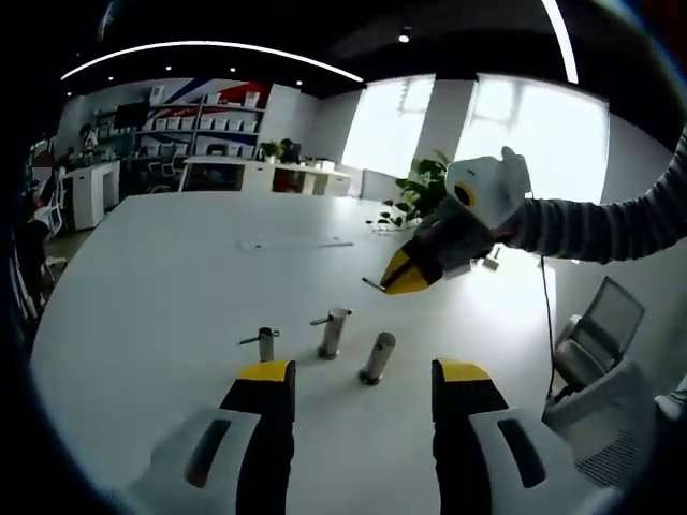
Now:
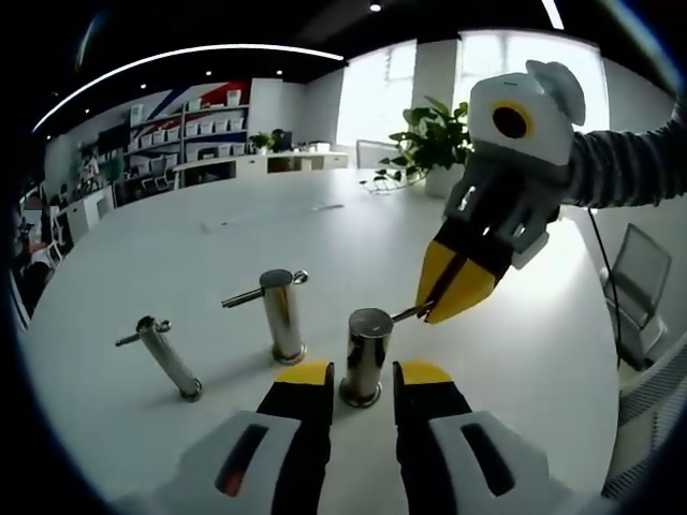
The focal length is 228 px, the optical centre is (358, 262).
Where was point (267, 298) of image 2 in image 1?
[332, 322]
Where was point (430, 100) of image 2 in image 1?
[438, 153]
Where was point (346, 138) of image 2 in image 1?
[351, 161]
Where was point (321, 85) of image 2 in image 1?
[336, 103]
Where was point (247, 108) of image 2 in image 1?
[262, 113]
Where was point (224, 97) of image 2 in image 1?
[243, 96]
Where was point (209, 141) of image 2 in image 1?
[221, 137]
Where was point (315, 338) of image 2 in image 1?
[342, 346]
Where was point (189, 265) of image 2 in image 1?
[237, 281]
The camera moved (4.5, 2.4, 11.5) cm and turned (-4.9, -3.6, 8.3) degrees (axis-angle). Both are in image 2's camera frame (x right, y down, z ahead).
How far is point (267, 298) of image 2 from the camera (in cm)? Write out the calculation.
In image 1: (332, 322)
Lens distortion: small
Corrected for the turn = (332, 322) rotated by (4.9, 3.6, -8.3) degrees = (354, 303)
Disparity in x = 354 - 267 = 87 px
Pixels from centre = 354 - 358 = -4 px
Depth = (focal length * move right - pixels from centre * move ahead) / disparity = (228 * 4.5 - (-4) * 11.5) / 87 = (1026 - (-46)) / 87 = 1072 / 87 = 12.3 cm
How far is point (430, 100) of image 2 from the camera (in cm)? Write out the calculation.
In image 1: (438, 153)
Lens distortion: too large to triangulate
Depth ≈ 60.8 cm
